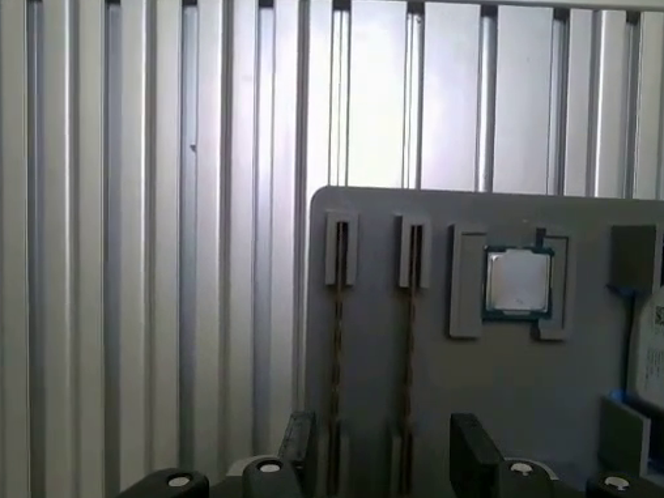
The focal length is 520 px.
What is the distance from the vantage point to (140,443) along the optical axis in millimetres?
278

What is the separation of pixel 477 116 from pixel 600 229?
88 mm

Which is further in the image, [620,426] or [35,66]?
[35,66]

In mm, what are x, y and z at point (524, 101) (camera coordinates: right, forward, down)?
(103, 275, -79)

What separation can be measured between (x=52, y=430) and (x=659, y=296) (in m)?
0.320

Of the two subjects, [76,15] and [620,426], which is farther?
[76,15]

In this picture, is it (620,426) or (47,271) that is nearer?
(620,426)

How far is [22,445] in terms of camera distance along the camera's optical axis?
0.278m

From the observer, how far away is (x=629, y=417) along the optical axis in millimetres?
245

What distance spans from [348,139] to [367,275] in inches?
2.87

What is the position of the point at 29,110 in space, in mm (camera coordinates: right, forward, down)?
(-159, 276, -73)

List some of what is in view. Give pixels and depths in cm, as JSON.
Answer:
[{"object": "grey parts holder", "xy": [379, 211], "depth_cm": 26.8}, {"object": "square silver processor chip", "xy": [516, 281], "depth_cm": 25.7}]

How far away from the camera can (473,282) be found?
0.260 metres

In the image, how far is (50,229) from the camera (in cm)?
27.7

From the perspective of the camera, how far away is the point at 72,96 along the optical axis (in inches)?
10.88

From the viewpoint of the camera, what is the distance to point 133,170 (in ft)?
0.907

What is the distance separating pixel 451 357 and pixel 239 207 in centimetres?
13.7

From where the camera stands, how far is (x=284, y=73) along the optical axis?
0.276 meters
